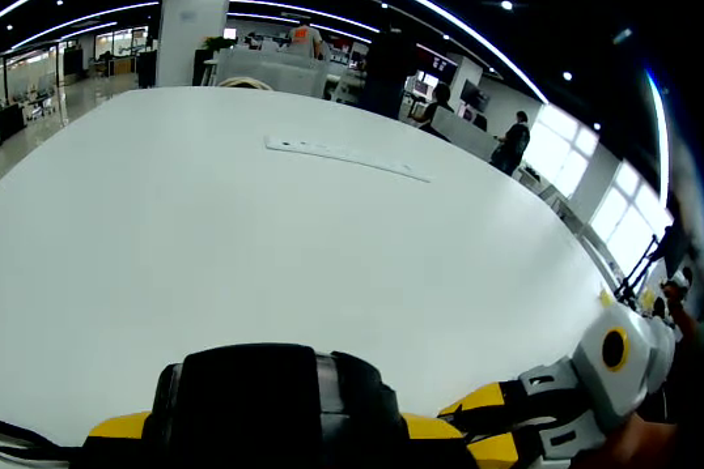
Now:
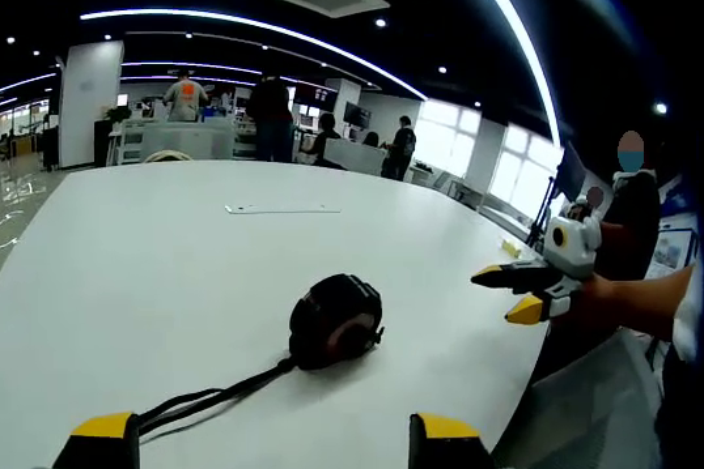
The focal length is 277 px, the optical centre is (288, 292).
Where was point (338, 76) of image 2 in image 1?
[460, 52]
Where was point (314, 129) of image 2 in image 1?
[428, 98]
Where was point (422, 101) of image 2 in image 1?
[542, 103]
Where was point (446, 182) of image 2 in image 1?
[552, 196]
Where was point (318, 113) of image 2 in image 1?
[434, 82]
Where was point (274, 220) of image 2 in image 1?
[323, 167]
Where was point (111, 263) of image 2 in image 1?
[70, 194]
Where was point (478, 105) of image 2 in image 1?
[597, 127]
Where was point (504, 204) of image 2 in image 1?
[601, 243]
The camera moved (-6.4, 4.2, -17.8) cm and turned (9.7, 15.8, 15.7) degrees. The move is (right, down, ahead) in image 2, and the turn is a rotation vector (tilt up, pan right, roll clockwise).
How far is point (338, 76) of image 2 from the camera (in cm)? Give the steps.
Same point in image 1: (460, 52)
Lens distortion: too large to triangulate
Estimated depth ≈ 525.5 cm
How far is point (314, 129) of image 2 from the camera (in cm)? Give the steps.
Same point in image 1: (428, 98)
Lens distortion: too large to triangulate
Estimated depth ≈ 335.2 cm
